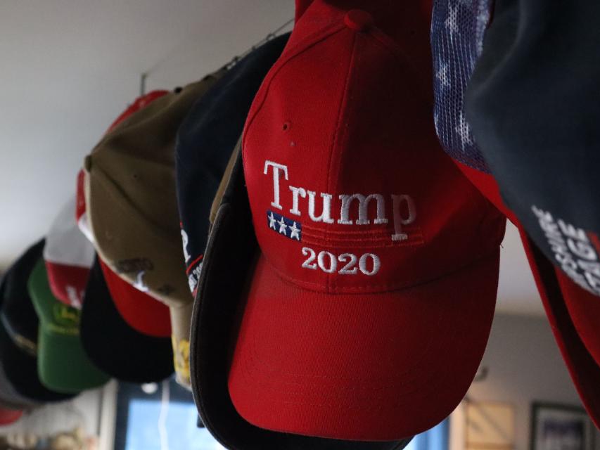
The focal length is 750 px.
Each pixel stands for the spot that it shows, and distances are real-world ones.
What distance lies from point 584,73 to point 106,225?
0.69m

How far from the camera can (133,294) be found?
976 mm

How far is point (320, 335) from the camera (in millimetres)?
555

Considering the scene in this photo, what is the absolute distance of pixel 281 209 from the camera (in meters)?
0.56

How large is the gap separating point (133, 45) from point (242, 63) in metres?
0.39

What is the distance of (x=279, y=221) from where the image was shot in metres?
0.57

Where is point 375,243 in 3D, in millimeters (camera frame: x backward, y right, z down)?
(-532, 53, 13)

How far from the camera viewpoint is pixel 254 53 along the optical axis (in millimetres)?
712

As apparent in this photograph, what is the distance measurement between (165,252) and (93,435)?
2.95 metres

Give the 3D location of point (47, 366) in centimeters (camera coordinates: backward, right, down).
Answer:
(-143, -48, 27)

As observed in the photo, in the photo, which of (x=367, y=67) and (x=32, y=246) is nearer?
(x=367, y=67)

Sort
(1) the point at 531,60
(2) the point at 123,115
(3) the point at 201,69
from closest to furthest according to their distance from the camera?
(1) the point at 531,60, (2) the point at 123,115, (3) the point at 201,69

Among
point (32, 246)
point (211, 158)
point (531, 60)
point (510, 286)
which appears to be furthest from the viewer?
point (510, 286)

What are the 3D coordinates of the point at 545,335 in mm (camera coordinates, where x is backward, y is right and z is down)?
(-3852, 1263, 566)

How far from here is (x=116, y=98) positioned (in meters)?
1.28

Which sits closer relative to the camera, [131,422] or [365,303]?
[365,303]

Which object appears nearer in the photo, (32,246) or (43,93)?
(43,93)

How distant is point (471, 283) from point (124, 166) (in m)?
0.47

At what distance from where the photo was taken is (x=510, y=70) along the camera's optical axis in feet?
0.94

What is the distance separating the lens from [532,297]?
3285 millimetres

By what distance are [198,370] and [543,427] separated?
3541 millimetres

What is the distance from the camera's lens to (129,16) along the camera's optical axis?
38.1 inches

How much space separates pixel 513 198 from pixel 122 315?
2.52 feet
